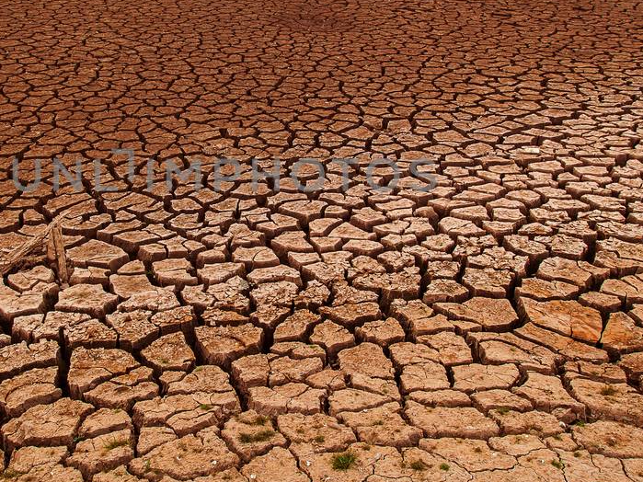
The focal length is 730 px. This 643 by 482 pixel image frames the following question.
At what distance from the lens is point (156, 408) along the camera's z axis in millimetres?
3130

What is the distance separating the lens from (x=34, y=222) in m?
4.32

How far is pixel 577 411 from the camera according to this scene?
336 cm

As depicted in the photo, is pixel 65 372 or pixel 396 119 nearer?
pixel 65 372

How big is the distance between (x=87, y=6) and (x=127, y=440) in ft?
23.0

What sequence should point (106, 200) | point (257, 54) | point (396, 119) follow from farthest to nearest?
point (257, 54) > point (396, 119) > point (106, 200)

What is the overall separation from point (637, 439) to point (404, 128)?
10.6ft

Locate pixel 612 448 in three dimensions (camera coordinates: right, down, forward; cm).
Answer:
(113, 81, 319)

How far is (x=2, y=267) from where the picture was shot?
151 inches

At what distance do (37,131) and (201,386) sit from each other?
311 cm

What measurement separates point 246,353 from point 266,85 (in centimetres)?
373

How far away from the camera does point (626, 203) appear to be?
505 centimetres

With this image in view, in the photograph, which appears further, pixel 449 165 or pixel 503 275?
pixel 449 165

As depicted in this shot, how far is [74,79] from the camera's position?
641 centimetres

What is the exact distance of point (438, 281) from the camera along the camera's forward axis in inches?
162

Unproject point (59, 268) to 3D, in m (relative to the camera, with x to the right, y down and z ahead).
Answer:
(-1.39, 0.15, 3.78)

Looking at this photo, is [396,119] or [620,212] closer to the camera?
[620,212]

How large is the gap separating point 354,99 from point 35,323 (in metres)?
3.78

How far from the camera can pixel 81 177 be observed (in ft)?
15.9

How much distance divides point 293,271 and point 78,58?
4.08 metres

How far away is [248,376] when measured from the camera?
3.35 m

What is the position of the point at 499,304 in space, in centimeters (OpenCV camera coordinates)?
(90, 31, 401)

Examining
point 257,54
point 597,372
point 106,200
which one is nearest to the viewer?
point 597,372
